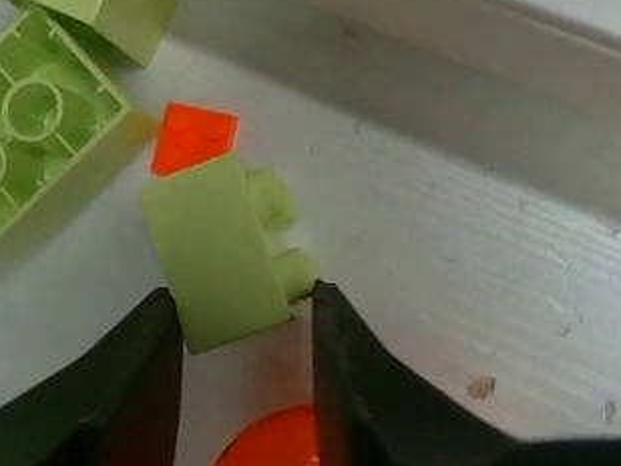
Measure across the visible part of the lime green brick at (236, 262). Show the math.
Physical span: about 3.1 cm
Edges: (201, 163), (260, 330)
Span in the image = sqrt((260 - 201)^2 + (330 - 163)^2) = 177 px
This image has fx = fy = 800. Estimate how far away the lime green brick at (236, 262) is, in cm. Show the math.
Depth = focal length * physical span / span in the image = 800 * 3.1 / 177 = 14.0 cm
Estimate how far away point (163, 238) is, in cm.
14.0
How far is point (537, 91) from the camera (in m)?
0.162
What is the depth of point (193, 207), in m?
0.140
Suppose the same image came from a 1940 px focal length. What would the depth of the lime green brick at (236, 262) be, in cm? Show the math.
Depth = focal length * physical span / span in the image = 1940 * 3.1 / 177 = 34.0 cm
